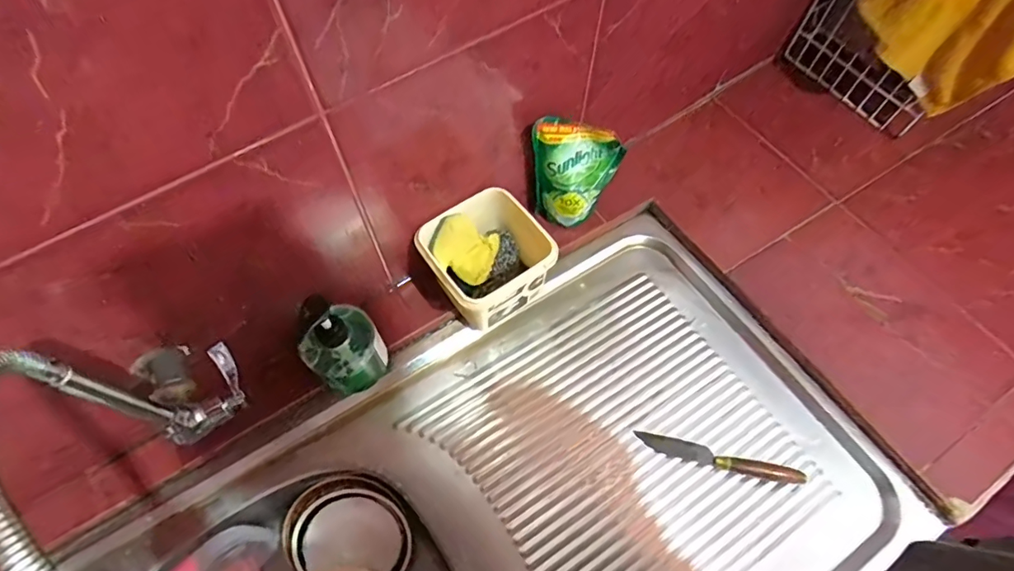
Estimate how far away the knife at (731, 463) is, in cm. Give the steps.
Edges: (638, 438), (807, 481)
Physical size across the line of sight ≈ 19.8 cm
Apparent size = √((807 - 638)² + (481 - 438)²) = 174 px
Focal length ≈ 510 px
Distance from the camera = focal length · physical size / apparent size = 510 · 19.8 / 174 = 58.0 cm
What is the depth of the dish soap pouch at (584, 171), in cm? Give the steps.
Edges: (565, 118), (565, 227)
Physical size across the line of sight ≈ 13.4 cm
Apparent size = 227 - 118 = 109 px
Distance from the camera = focal length · physical size / apparent size = 510 · 13.4 / 109 = 62.7 cm
